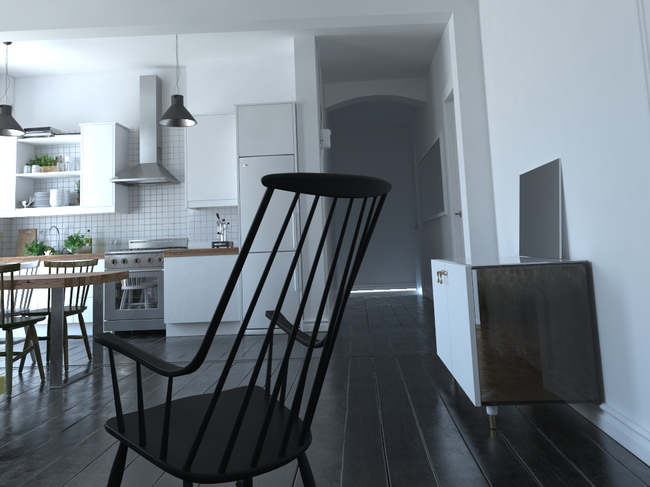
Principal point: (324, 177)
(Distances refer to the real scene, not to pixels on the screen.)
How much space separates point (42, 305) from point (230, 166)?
255cm

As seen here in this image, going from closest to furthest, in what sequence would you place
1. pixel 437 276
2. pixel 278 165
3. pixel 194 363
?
pixel 194 363, pixel 437 276, pixel 278 165

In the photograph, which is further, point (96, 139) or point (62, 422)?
point (96, 139)

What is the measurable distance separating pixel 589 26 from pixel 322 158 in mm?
3829

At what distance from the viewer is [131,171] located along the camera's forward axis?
636 cm

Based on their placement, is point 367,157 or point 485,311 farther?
point 367,157

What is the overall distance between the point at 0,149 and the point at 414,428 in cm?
590

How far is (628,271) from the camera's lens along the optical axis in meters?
2.17

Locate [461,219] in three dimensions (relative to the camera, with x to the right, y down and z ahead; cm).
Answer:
(143, 44, 583)

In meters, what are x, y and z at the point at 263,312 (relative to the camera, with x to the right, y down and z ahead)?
(-0.62, 1.36, 5.59)

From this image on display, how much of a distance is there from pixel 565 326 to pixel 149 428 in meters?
7.35

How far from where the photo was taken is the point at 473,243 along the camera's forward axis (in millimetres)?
4200

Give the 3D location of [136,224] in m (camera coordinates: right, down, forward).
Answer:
(-2.25, 0.57, 6.66)

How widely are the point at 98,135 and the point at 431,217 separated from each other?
4315mm

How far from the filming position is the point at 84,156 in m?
6.40

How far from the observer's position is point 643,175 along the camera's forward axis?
2.02m

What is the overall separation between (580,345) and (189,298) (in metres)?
5.43

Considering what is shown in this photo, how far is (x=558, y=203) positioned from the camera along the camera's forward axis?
9.17 ft

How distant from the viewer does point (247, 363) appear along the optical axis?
4.19 metres

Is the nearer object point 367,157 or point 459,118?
point 459,118

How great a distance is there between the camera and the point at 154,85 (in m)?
6.65

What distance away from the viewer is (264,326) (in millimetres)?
5572

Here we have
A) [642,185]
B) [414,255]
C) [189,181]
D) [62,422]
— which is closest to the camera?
[642,185]
